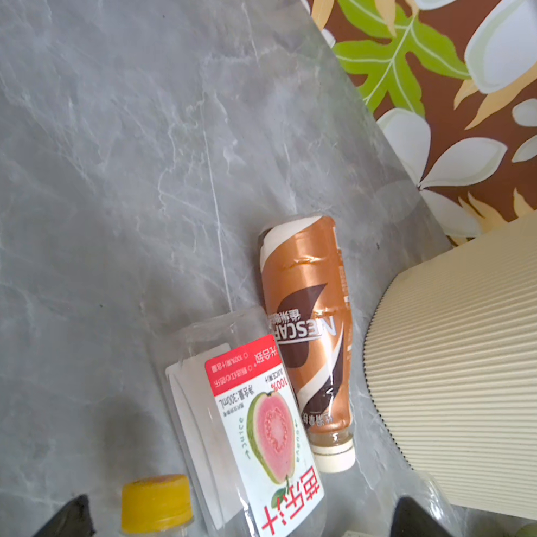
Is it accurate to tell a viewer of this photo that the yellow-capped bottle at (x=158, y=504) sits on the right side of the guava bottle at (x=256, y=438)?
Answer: no
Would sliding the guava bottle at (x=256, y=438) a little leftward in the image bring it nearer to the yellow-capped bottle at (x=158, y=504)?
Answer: yes
